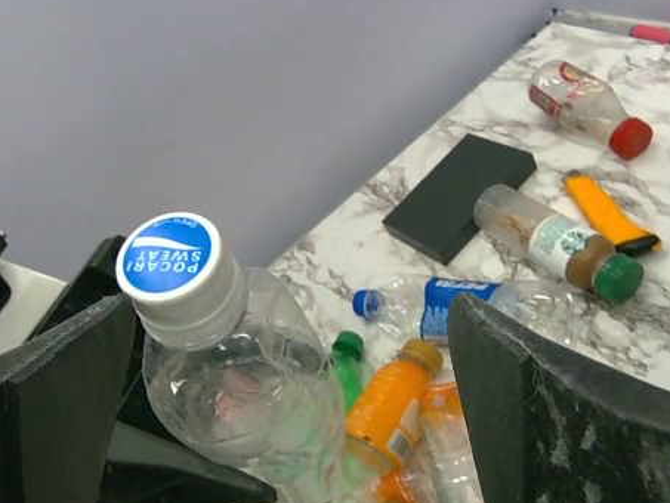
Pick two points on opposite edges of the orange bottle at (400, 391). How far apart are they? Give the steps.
Real size ≈ 12.3 cm
Endpoints: (365, 463), (426, 341)
Apparent size = √((426 - 365)² + (463 - 341)²) = 136 px
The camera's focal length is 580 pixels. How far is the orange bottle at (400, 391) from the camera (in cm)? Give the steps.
Depth = focal length × real size / apparent size = 580 × 12.3 / 136 = 52.5 cm
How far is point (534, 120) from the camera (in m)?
0.711
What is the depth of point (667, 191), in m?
0.557
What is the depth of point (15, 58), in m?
0.586
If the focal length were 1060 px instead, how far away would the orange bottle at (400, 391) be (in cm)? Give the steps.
Depth = focal length × real size / apparent size = 1060 × 12.3 / 136 = 95.9 cm
